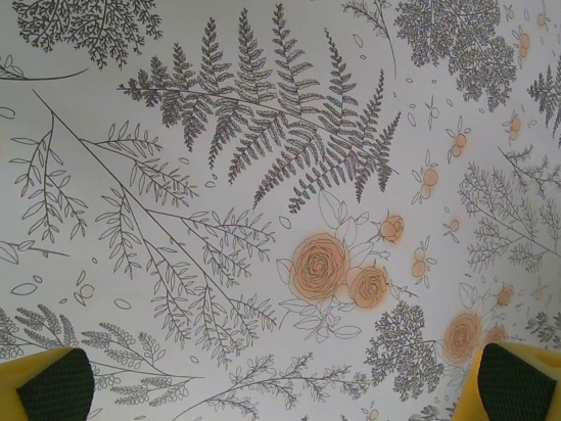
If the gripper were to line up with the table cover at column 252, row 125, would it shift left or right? Left
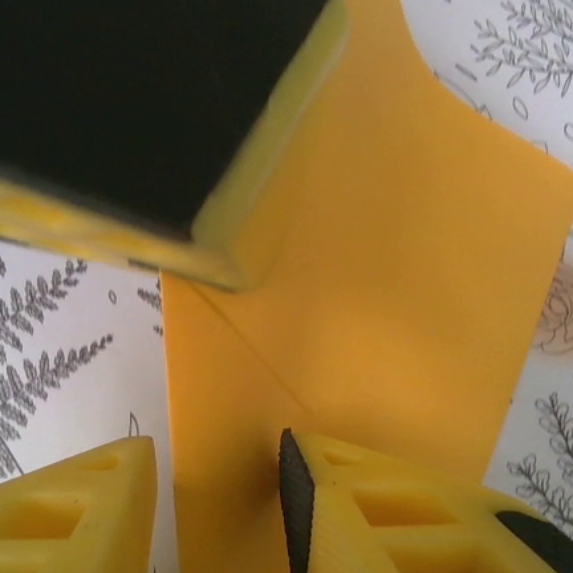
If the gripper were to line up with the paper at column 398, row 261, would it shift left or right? Right
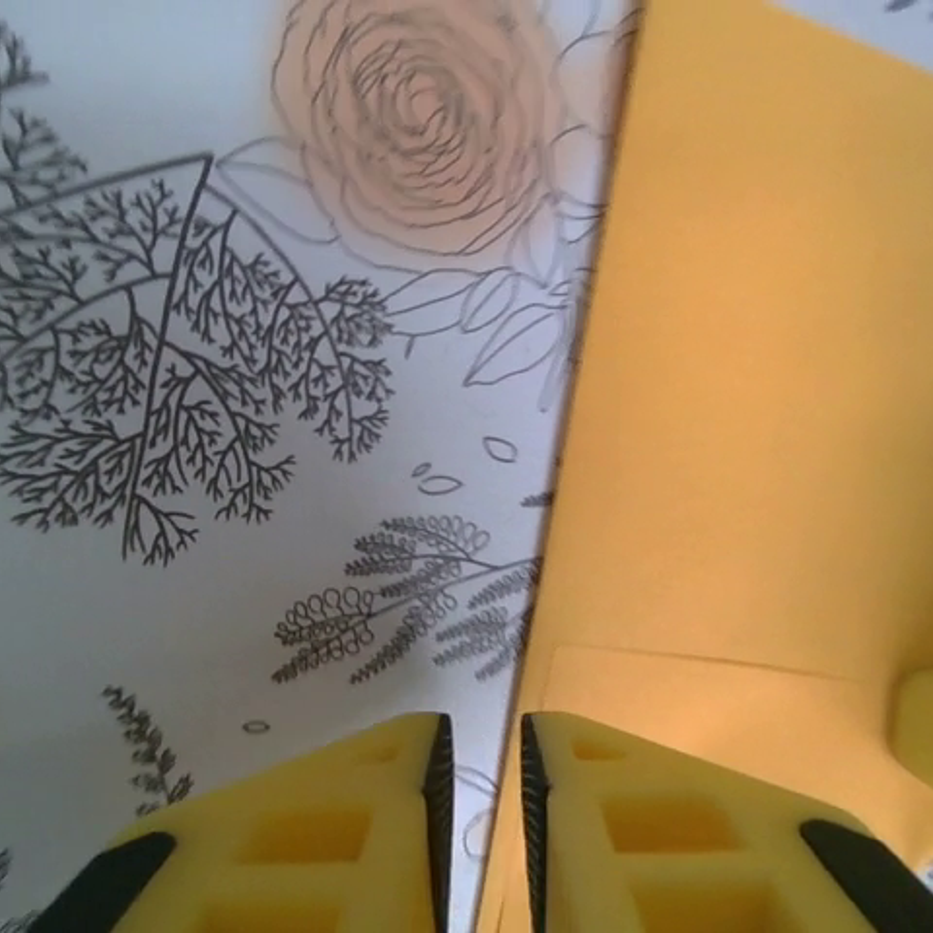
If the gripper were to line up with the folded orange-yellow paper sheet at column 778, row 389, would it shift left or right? Right
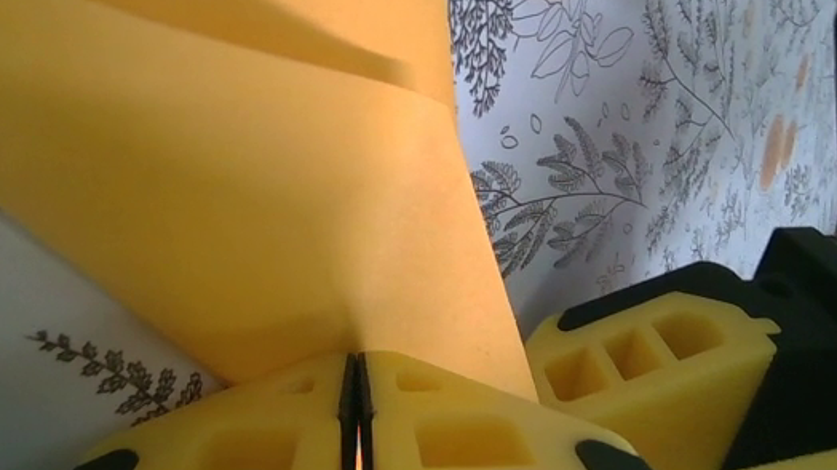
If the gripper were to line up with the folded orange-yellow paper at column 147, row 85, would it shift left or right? Left
